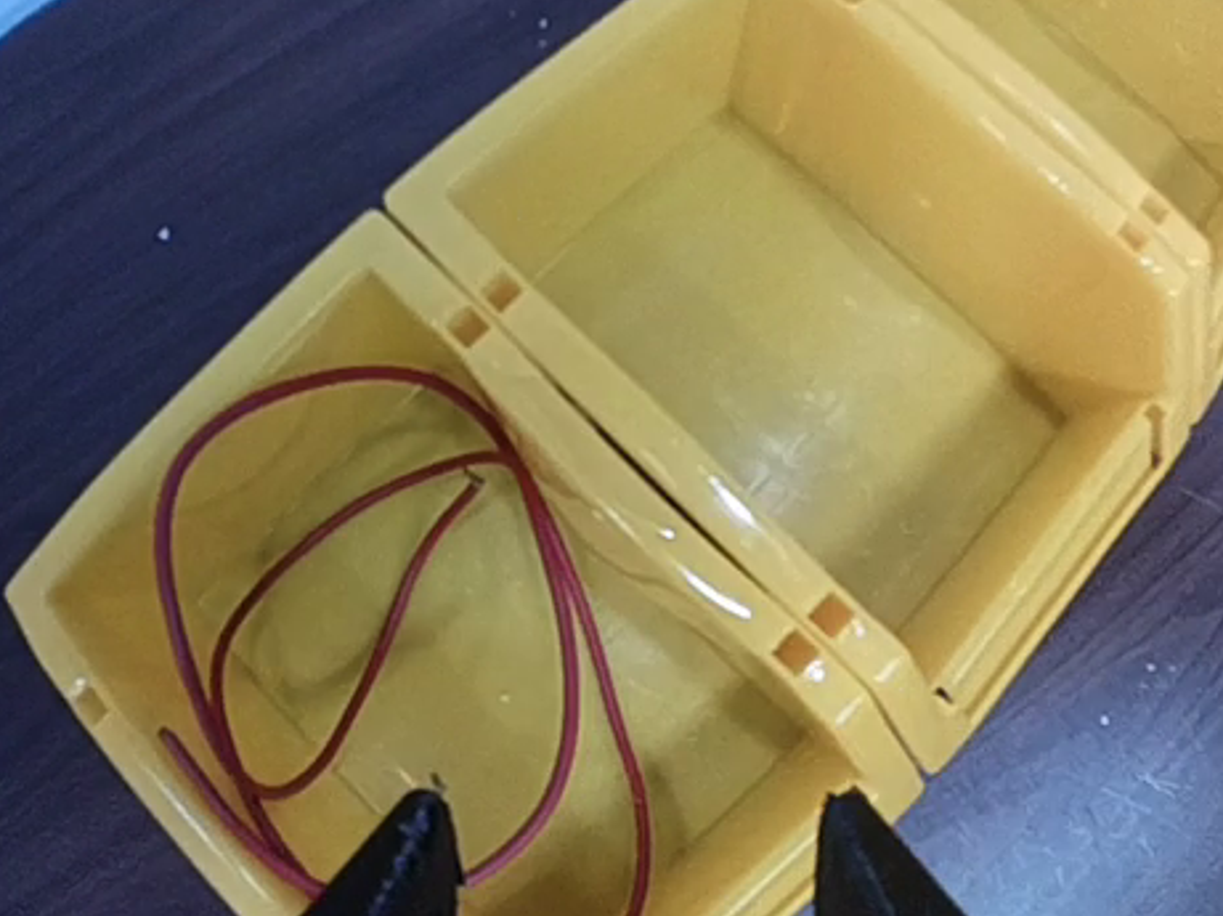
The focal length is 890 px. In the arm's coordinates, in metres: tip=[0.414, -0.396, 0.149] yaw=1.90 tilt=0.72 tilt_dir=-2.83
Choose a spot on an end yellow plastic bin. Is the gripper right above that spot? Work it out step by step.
End yellow plastic bin: at (1123, 27)
Where the gripper would land: (627, 729)
Error right in the image ≈ 0.171 m
Error up in the image ≈ 0.215 m
Image right, in the arm's axes = (cos(yaw), sin(yaw)) = (cos(1.90), sin(1.90)) = (-0.323, 0.946)
Image up, in the arm's axes = (-sin(yaw), cos(yaw)) = (-0.946, -0.323)
Move = error right × image right + error up × image up = 0.171 × (-0.323, 0.946) + 0.215 × (-0.946, -0.323) = (-0.259, 0.092) m
New position = tip + move = (0.414, -0.396) + (-0.259, 0.092) = (0.155, -0.304) m
Length of the move = √((-0.259)² + 0.092²) = 0.275 m
Lined up (within 0.02 m)? 0.275 ≥ 0.02, so no
